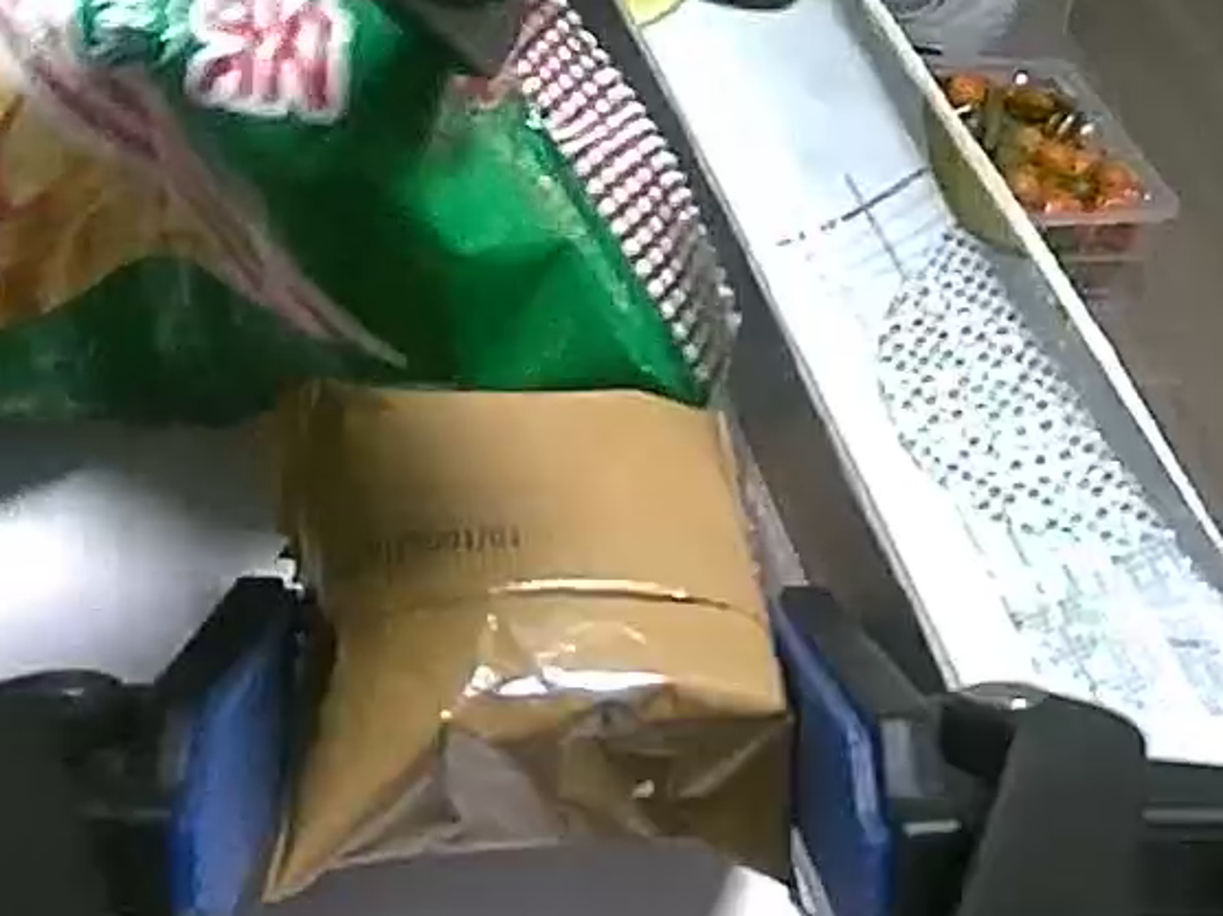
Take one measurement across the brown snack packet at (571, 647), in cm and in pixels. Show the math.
Physical size ~ 3.3 cm
Endpoints: (333, 642), (770, 652)
Apparent size = sqrt((770 - 333)**2 + (652 - 642)**2) = 437 px
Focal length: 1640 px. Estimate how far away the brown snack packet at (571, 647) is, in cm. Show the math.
Depth = focal length * physical size / apparent size = 1640 * 3.3 / 437 = 12.4 cm
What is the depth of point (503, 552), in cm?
12.4
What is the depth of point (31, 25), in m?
0.15
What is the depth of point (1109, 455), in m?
0.20
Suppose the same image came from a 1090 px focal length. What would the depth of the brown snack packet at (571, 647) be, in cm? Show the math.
Depth = focal length * physical size / apparent size = 1090 * 3.3 / 437 = 8.2 cm
